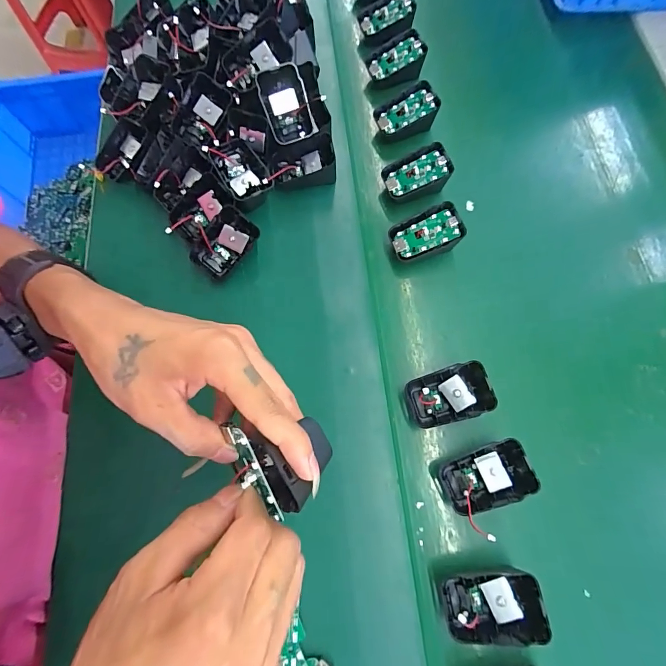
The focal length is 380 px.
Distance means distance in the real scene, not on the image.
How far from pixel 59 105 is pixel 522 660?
125.4 cm

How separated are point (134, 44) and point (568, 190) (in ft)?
1.80

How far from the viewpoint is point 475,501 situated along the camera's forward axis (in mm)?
313

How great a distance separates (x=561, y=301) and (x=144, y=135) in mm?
478

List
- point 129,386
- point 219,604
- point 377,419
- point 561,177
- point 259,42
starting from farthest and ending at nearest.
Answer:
point 561,177 > point 259,42 > point 377,419 > point 129,386 > point 219,604

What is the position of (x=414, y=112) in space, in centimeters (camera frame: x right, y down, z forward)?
(9.2, -25.1, 41.2)

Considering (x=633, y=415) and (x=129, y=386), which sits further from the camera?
(x=633, y=415)

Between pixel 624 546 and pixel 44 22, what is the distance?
2245mm

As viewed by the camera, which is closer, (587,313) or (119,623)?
(119,623)

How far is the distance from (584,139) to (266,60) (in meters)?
0.38

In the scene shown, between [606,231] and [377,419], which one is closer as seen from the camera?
[377,419]

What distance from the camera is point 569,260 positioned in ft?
1.31

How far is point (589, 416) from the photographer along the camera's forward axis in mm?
352

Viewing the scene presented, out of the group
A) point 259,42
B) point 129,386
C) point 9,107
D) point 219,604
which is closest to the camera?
point 219,604

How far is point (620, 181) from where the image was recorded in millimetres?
416

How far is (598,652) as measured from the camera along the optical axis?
1.038 feet

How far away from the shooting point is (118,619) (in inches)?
6.83

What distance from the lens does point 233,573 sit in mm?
174

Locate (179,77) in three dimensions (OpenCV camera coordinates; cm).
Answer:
(-17.1, -28.6, 40.4)

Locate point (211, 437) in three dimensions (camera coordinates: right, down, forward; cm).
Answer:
(-6.9, 5.7, 21.8)

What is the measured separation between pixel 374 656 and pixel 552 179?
0.51m

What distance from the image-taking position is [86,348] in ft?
0.69

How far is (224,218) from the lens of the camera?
36.7 cm
